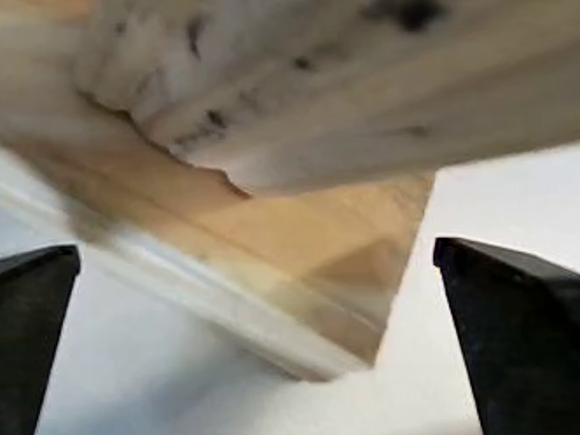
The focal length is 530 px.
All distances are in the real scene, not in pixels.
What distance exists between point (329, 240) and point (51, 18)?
0.08 meters

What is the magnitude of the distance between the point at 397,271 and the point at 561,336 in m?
0.06

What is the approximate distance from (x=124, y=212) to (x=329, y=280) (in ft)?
0.16

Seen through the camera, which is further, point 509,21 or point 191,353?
point 191,353

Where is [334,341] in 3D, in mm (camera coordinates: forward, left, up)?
(119, -10, -27)

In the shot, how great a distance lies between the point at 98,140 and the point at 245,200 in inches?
1.35

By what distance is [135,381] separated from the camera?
122mm

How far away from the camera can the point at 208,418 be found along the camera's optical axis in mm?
124

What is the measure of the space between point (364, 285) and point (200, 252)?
0.127ft

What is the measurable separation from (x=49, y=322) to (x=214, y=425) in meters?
0.05

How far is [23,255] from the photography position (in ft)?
0.29

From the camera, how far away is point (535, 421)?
2.85 inches

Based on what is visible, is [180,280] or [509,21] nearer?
[509,21]

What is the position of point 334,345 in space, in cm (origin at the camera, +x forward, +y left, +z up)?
(11.9, -1.0, -2.8)

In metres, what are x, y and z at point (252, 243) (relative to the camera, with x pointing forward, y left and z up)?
(0.118, 0.008, -0.006)

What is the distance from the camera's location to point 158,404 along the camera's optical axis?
0.12 m

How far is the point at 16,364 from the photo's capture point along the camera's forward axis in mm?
80

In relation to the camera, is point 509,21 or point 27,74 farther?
point 27,74

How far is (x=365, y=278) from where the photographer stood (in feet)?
0.41

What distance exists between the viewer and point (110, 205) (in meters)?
0.11

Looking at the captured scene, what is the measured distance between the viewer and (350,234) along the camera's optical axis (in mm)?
126
